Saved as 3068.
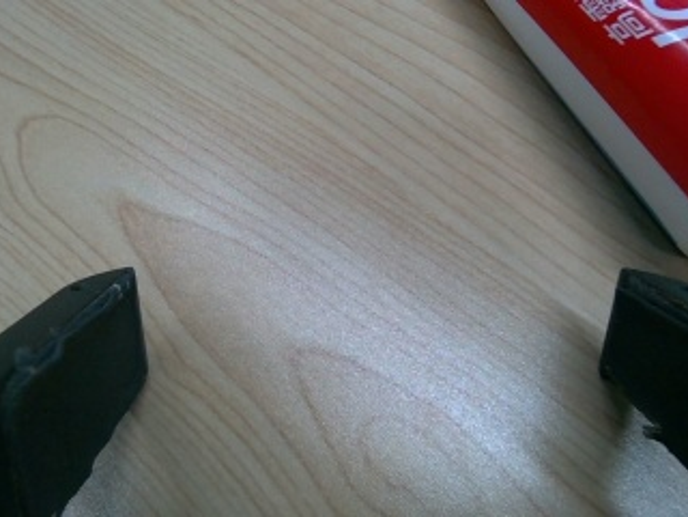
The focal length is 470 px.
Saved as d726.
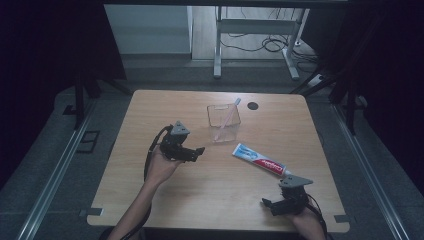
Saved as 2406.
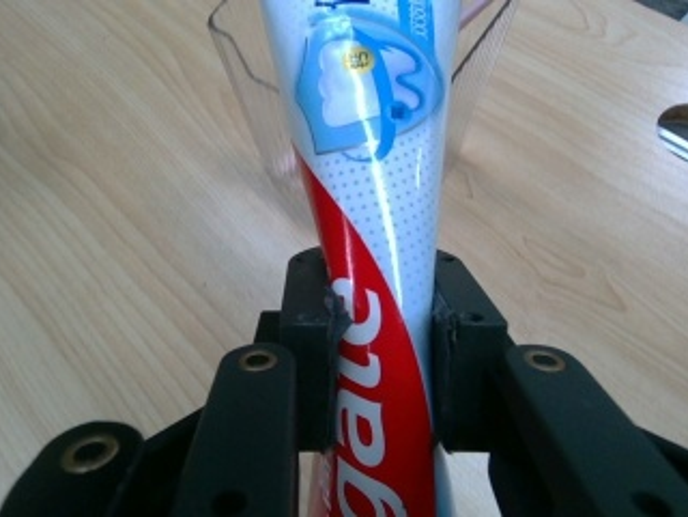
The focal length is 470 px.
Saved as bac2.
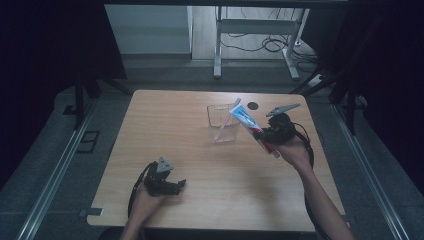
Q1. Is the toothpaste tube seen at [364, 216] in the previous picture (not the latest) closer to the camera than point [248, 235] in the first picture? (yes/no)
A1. Yes

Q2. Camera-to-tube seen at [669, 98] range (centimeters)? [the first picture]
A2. ~9.4 centimetres

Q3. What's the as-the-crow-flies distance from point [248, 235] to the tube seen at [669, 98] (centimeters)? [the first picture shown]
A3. ~9.3 centimetres

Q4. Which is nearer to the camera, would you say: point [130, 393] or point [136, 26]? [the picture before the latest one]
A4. Point [130, 393]

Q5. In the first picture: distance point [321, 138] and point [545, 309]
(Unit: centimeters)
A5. ~6.9 centimetres

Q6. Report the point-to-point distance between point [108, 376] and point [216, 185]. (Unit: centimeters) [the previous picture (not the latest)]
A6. ~12.6 centimetres

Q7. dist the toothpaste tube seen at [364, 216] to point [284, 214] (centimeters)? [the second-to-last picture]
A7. ~20.8 centimetres

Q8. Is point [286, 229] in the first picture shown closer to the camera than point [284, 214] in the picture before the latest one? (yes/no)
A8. Yes

